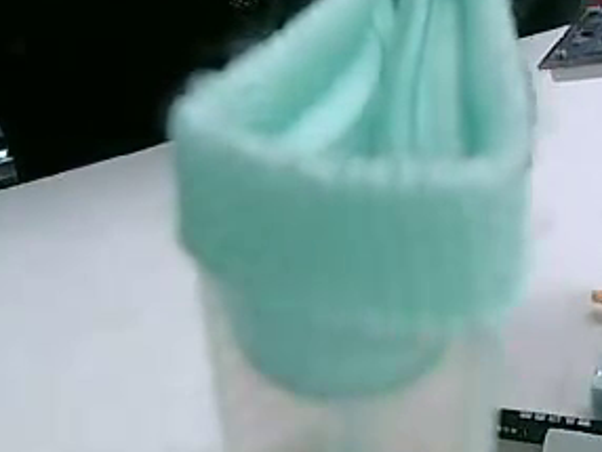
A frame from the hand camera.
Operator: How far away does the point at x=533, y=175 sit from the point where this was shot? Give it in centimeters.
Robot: 45.8 cm
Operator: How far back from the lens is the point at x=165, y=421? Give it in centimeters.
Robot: 38.0 cm
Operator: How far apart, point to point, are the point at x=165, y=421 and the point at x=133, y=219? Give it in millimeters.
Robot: 142 mm
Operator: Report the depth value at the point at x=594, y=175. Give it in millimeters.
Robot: 448 mm
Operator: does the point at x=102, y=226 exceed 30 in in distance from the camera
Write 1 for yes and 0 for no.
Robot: 0
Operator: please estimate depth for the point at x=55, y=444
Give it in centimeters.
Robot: 38.2 cm
